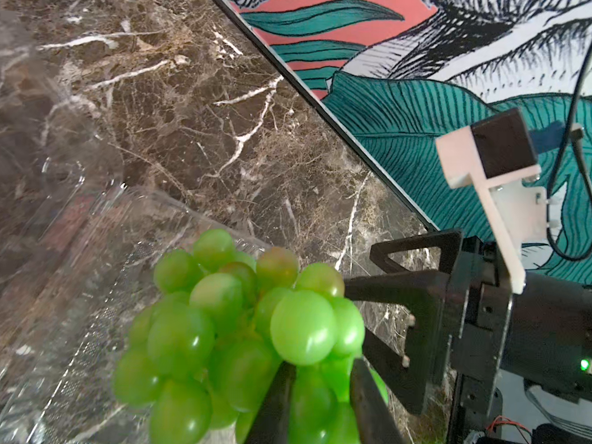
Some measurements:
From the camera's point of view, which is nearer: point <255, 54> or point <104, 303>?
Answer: point <104, 303>
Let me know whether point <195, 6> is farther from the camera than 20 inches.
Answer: no
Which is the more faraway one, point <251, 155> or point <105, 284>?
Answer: point <251, 155>
